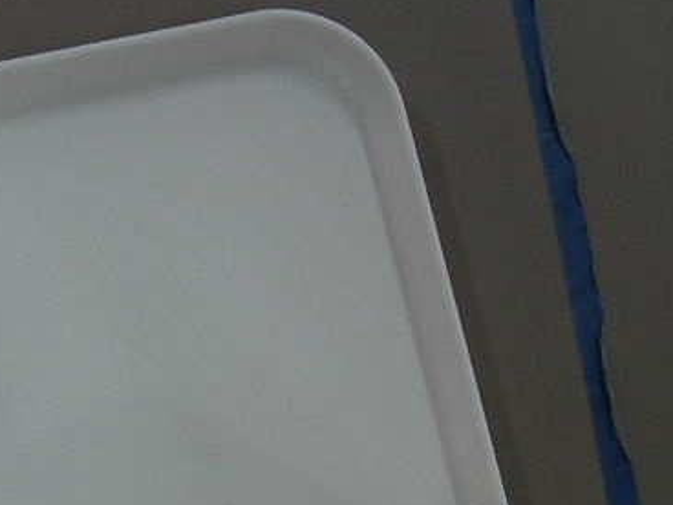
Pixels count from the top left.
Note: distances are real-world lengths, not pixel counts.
The segment joining the point at (288, 178) and the point at (531, 150) has a length of 7.6 cm.
The point at (224, 193) lies at roughly 24.6 cm from the camera.
Between the point at (319, 108) and the point at (224, 193), the distance is 3.8 cm.
